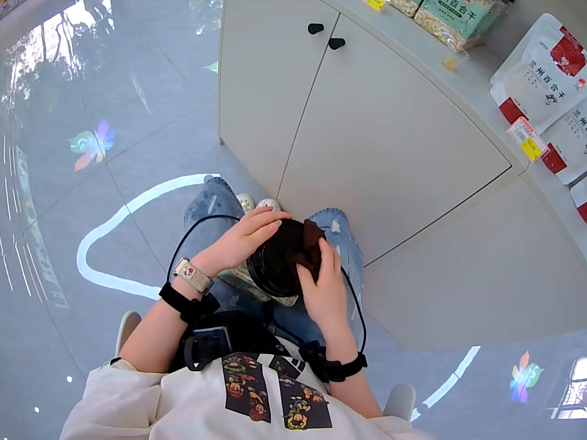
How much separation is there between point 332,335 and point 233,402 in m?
0.185

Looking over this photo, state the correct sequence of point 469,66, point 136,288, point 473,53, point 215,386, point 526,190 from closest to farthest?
point 215,386 < point 526,190 < point 469,66 < point 473,53 < point 136,288

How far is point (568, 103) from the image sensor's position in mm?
269

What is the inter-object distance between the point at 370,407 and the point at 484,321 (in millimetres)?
494

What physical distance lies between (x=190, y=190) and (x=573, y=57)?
1219 mm

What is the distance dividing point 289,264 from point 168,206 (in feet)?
2.774

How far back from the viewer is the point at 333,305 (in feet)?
1.267

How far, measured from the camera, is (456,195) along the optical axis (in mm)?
468

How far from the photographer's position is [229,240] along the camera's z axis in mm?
380

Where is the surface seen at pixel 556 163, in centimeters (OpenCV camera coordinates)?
(45.5, -9.9, 33.3)

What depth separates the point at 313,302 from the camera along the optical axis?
15.05 inches

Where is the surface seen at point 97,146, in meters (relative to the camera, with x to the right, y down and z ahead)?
(-0.904, -0.317, 1.042)

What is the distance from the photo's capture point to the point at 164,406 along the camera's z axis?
235mm

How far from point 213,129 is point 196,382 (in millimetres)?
1192

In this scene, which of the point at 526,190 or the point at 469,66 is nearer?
the point at 526,190

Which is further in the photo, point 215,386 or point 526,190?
point 526,190

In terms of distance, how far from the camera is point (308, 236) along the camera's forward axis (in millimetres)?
429

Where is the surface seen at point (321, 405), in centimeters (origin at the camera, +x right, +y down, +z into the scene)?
(2.2, 20.4, 26.4)

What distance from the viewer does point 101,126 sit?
1.104 m

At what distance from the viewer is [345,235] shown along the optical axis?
2.096 ft

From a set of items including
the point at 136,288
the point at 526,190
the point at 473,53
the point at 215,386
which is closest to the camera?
the point at 215,386

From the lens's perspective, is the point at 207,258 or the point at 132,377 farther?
the point at 207,258

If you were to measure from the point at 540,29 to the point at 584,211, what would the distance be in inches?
13.64
